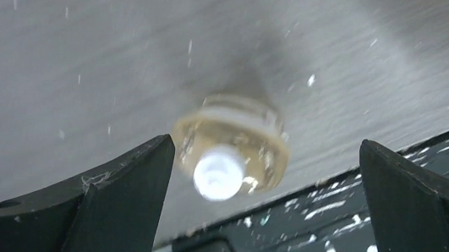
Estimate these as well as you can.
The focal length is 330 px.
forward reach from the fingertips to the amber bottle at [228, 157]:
2.2 centimetres
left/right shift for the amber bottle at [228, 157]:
left by 2.3 centimetres
